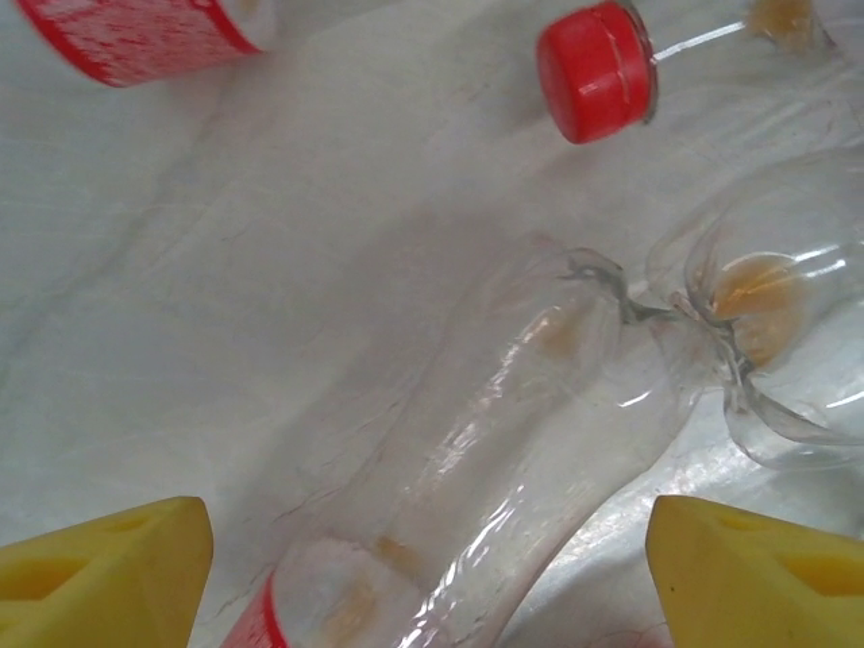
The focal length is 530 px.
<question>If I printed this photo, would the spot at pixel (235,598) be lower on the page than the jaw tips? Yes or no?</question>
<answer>Yes.</answer>
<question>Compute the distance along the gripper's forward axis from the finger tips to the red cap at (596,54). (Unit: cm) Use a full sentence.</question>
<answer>The fingertips would draw level with the red cap at (596,54) after a forward move of 6.4 centimeters.</answer>
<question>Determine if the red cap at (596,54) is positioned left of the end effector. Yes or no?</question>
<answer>no</answer>
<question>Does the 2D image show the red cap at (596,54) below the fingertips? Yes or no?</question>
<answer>No.</answer>
